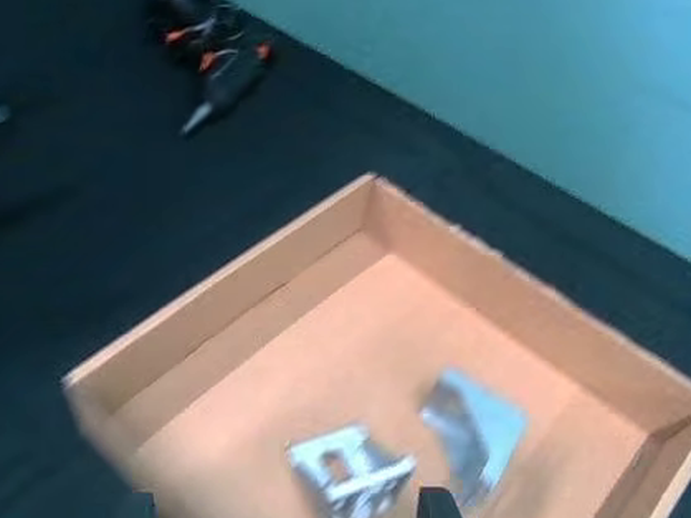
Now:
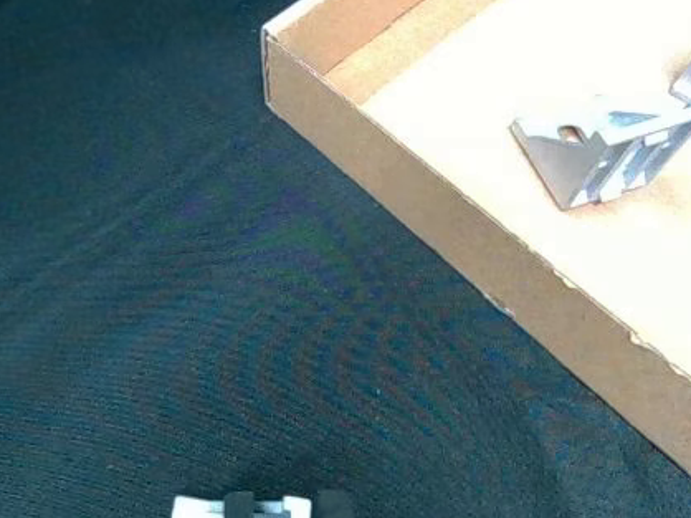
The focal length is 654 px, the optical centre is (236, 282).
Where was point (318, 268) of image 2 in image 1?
out of view
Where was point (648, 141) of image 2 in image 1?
[374, 489]
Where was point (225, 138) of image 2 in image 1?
[40, 455]
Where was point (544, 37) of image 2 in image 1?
[322, 362]
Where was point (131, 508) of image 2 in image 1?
out of view
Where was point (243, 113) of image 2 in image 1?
[59, 430]
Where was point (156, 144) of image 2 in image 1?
out of view
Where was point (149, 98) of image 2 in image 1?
out of view
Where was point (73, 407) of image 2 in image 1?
out of view
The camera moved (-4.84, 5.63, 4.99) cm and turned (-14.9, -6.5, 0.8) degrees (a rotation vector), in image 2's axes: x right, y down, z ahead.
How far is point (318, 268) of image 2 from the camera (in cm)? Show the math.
Same point in image 1: out of view, so can't triangulate
Depth ~ 22.9 cm
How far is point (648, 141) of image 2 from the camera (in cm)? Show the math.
Same point in image 1: (374, 489)
Lens distortion: small
Corrected for the turn = (374, 489) rotated by (14.9, 6.5, -0.8) degrees = (447, 313)
Shift in x = 447 - 648 = -201 px
Pixels from centre = 447 - 236 = 211 px
Depth = (focal length * move right - pixels from centre * move ahead) / shift = (654 * (-4.84) - 211 * 4.99) / (-201) = (-3165.36 - 1052.89) / (-201) = -4218.25 / (-201) = 21.0 cm
